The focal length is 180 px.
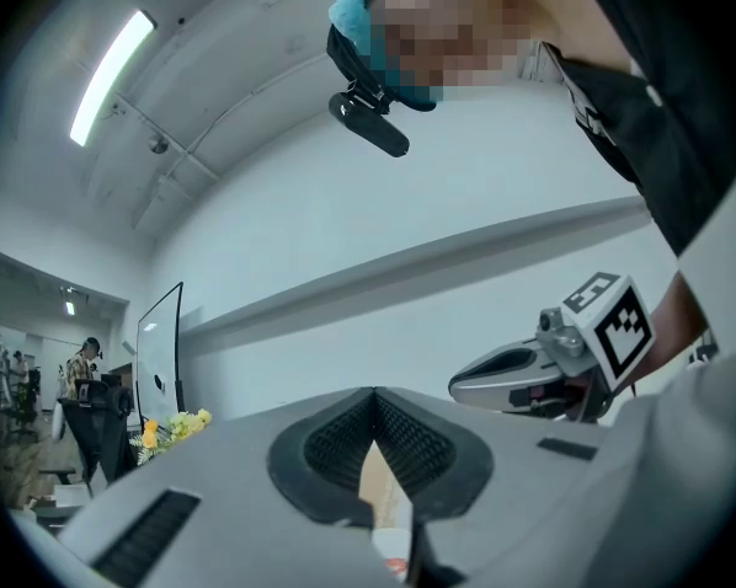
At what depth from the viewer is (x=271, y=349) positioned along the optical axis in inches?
34.97

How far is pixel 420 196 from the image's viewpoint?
0.701 meters

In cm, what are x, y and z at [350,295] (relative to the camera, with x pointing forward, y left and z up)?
(82.5, 8.0, -0.8)

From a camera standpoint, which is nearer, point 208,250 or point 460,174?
point 460,174

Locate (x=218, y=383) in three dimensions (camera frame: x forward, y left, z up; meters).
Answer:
(0.961, 0.984, -0.588)

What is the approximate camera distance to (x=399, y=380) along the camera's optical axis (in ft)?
2.244

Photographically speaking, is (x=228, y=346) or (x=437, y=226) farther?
(x=228, y=346)

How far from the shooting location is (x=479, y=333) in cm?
63.3

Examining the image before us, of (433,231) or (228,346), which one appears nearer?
(433,231)

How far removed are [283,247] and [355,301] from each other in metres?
0.435

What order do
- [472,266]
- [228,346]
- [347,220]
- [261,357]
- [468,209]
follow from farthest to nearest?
1. [228,346]
2. [261,357]
3. [347,220]
4. [472,266]
5. [468,209]

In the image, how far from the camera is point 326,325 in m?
0.826

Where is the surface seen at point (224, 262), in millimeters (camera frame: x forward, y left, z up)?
(970, 880, 192)

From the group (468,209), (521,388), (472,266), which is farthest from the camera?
(472,266)

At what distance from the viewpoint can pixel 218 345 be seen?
3.353 ft

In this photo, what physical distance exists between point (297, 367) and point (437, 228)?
2.825 ft

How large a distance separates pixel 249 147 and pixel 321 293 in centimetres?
172.3

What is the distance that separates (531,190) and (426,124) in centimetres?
68.9

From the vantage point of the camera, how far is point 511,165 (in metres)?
0.624

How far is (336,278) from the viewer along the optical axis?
75.7cm

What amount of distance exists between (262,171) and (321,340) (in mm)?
1310

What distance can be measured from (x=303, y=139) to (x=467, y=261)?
4.633 feet

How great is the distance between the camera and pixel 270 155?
1188 mm
